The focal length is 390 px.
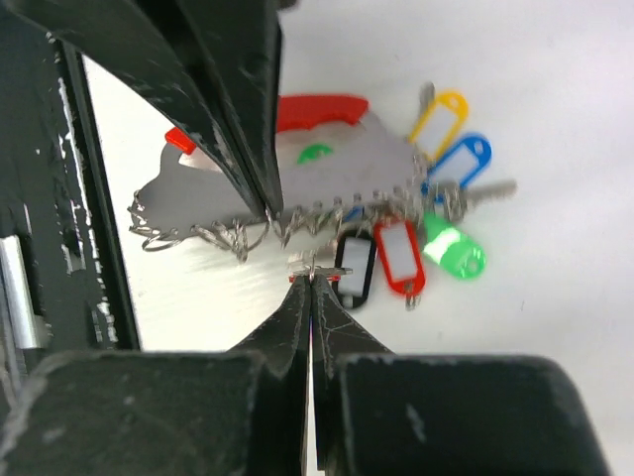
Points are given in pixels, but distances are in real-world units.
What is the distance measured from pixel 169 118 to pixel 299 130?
0.395 feet

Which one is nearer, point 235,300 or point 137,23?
point 137,23

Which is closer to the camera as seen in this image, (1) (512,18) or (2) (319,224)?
(2) (319,224)

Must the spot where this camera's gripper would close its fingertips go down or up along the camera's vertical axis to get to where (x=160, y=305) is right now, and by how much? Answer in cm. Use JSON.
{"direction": "down", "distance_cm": 2.3}

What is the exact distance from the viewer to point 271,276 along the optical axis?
22.7cm

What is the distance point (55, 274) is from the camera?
233 millimetres

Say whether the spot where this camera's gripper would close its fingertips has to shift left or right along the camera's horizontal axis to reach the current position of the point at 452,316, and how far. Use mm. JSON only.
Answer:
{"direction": "right", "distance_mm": 79}

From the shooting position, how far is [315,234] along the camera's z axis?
0.706 ft

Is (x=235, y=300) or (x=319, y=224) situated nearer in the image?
(x=319, y=224)

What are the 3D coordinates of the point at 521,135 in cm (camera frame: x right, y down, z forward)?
(12.0, -6.1, 22.5)

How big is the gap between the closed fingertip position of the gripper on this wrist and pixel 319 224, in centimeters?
5.6

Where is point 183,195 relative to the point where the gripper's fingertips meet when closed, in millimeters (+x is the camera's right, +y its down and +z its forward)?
(-64, -38, 42)

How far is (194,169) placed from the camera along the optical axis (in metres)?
0.198

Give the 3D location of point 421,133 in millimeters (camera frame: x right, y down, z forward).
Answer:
(62, -62, 227)

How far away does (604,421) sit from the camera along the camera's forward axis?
210 mm

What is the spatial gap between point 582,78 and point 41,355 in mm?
362

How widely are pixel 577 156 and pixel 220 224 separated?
20.4 centimetres

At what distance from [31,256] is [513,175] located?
29.4 centimetres

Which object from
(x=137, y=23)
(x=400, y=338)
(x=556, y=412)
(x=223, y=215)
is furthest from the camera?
(x=400, y=338)

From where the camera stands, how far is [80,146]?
0.239 m

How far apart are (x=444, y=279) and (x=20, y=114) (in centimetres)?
27.9

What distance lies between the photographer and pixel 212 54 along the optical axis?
99mm

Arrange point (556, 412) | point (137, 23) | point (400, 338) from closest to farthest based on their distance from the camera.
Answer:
point (556, 412), point (137, 23), point (400, 338)

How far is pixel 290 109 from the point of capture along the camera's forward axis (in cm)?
22.5

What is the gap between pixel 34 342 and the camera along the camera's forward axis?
0.231 m

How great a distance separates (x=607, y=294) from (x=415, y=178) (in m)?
0.133

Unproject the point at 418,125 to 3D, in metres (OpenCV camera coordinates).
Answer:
(0.060, -0.067, 0.227)
